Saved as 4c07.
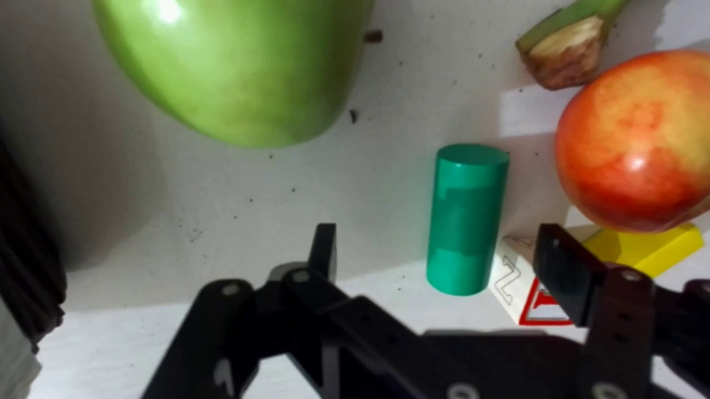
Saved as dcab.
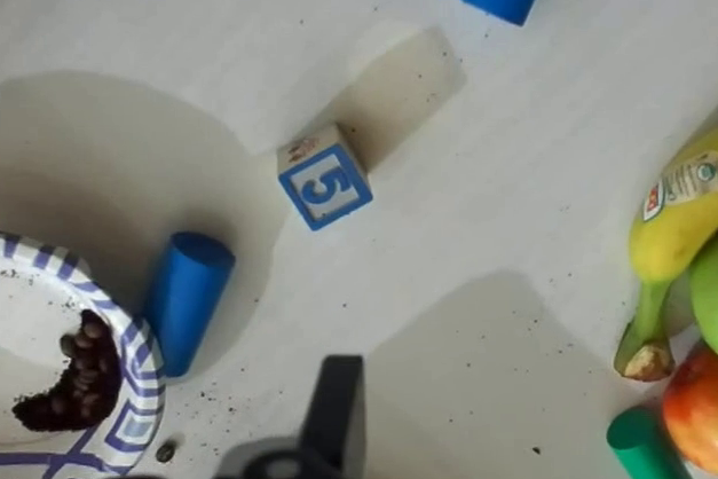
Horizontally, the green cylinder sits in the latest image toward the right.
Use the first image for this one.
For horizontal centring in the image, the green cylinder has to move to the left.
